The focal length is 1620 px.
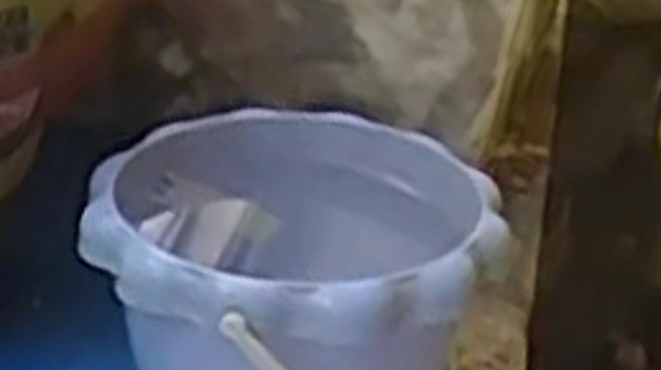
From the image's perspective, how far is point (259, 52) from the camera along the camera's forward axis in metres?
0.85

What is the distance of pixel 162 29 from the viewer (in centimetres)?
86.0

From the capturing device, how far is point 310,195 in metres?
0.69

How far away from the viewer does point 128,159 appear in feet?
2.12

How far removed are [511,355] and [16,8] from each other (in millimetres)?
281

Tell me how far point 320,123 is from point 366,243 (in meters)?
0.05

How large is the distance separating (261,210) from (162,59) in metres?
0.22

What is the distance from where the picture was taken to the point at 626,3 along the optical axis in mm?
2185

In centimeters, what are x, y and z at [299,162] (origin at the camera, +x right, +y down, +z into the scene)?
(-1.3, -1.0, 68.3)

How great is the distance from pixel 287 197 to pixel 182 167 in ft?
0.15

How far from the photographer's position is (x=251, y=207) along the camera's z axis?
26.43 inches

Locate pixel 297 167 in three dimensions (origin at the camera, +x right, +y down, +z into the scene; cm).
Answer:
(-1.4, -0.7, 68.2)

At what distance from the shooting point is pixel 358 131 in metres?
0.68

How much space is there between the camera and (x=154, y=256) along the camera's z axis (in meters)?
0.57

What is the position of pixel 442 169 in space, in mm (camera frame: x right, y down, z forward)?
(46, -6, 662)

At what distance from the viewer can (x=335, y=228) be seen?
686mm
